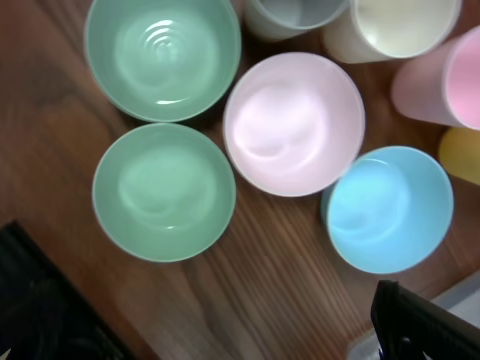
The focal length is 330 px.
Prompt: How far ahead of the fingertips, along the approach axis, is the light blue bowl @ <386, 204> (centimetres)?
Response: 22

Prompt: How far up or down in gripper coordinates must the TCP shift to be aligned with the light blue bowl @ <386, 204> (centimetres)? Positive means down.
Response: 10

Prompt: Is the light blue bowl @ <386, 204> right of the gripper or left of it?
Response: right

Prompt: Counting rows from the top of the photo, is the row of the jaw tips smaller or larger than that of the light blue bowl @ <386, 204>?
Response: larger

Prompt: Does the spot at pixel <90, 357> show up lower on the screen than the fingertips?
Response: yes

